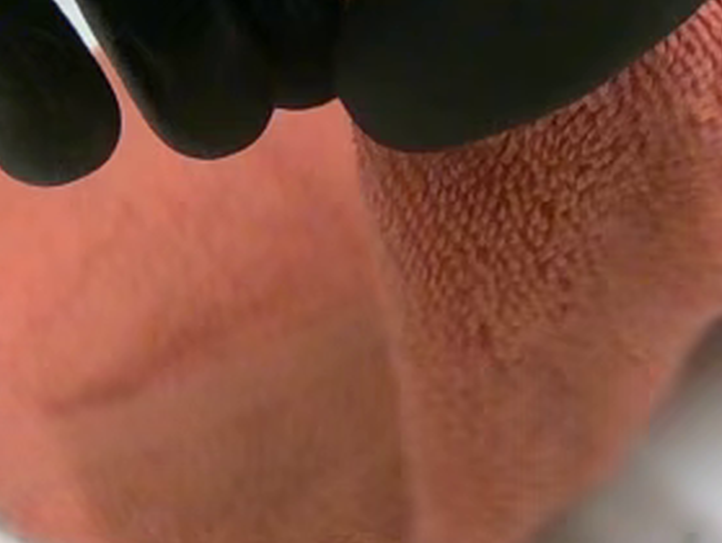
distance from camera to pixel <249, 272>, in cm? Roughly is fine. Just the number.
25

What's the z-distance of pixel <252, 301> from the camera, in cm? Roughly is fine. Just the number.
24

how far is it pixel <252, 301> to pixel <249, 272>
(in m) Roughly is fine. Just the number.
0.01

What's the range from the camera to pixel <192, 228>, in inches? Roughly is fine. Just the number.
11

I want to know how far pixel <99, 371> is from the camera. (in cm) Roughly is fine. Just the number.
26

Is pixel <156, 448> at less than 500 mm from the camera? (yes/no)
yes

